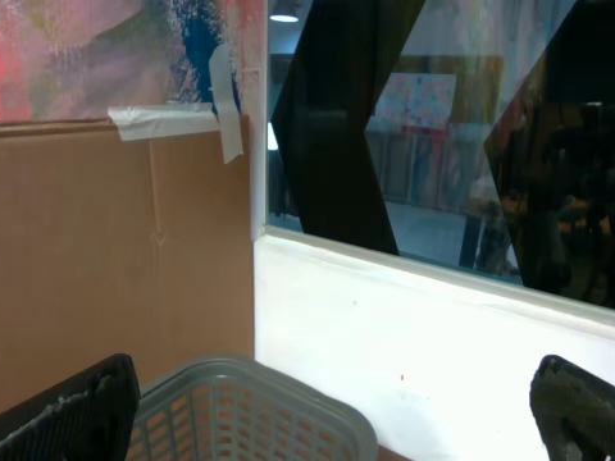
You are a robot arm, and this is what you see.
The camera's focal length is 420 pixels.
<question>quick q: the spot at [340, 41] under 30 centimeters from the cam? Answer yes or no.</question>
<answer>no</answer>
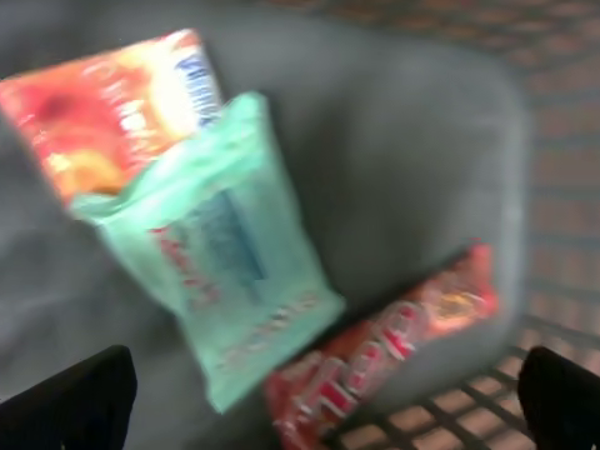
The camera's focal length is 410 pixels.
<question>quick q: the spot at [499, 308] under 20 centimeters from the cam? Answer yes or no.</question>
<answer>no</answer>
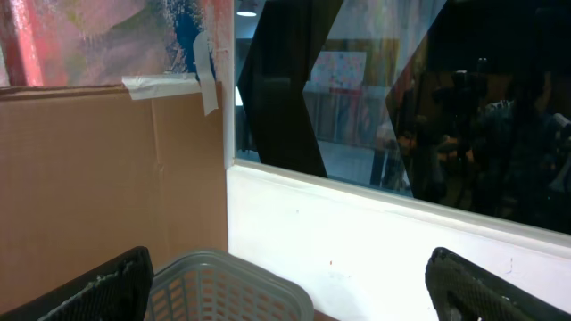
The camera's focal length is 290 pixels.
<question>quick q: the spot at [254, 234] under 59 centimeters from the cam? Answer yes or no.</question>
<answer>no</answer>
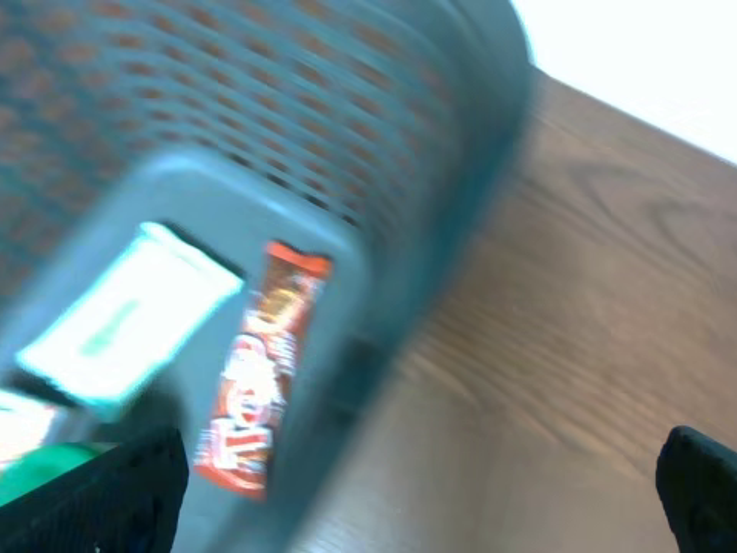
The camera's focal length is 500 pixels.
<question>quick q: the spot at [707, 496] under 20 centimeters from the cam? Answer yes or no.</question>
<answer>yes</answer>
